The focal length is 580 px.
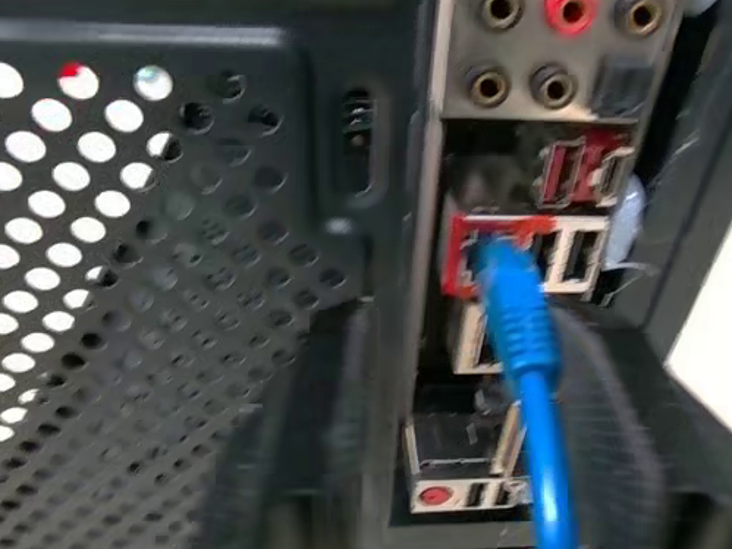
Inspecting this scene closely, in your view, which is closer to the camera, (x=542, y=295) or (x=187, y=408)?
(x=542, y=295)

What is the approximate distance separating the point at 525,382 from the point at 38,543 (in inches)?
6.00

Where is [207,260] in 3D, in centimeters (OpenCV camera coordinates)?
(-3.1, -0.3, 11.6)

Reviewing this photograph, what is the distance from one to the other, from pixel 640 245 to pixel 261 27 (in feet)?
0.27

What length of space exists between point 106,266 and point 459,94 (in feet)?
0.24

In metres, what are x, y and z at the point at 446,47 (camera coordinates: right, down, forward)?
(0.013, -0.037, 0.093)

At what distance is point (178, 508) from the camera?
0.532 ft

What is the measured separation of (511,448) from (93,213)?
0.12m

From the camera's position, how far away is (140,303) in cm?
12.1

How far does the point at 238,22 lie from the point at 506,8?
4.2 centimetres

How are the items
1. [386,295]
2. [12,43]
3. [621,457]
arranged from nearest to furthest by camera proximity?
[621,457] < [12,43] < [386,295]

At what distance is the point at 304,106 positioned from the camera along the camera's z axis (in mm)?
98

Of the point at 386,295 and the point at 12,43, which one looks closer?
the point at 12,43

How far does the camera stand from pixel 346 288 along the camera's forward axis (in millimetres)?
121

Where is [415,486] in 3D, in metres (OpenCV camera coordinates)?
(0.014, 0.058, 0.159)

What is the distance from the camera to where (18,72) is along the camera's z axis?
3.62 inches

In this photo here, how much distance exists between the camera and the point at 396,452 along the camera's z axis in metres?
0.15

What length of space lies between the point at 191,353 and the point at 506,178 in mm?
78

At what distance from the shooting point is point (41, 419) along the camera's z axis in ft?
0.45

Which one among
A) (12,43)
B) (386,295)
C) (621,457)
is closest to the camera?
(621,457)

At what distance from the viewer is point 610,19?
9.1 centimetres

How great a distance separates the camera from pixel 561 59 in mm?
95

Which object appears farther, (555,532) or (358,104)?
(358,104)
